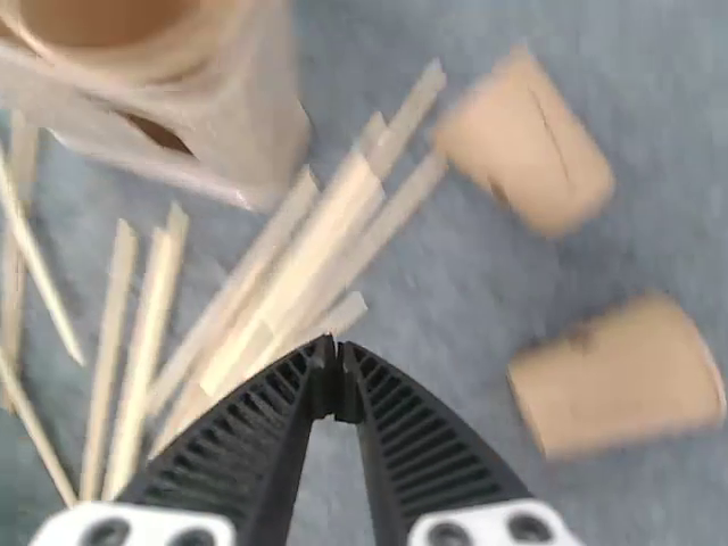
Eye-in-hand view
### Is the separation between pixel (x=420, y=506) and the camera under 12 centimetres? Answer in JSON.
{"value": true}

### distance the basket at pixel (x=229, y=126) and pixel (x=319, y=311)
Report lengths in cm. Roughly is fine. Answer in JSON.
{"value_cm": 14}

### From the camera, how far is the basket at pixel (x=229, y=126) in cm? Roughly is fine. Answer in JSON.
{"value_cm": 19}

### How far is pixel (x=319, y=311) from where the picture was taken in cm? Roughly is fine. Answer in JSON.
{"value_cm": 30}

